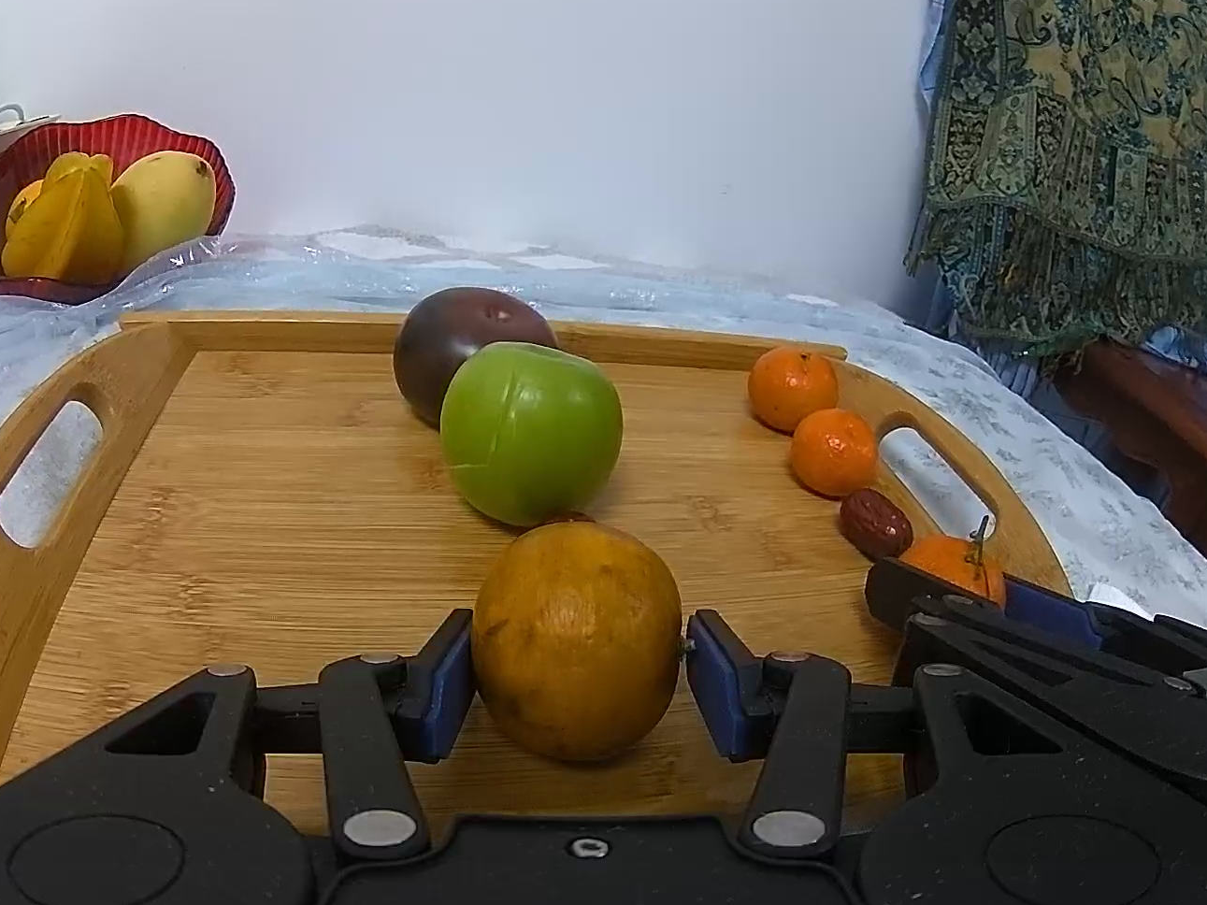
green apple pixel = 532,430
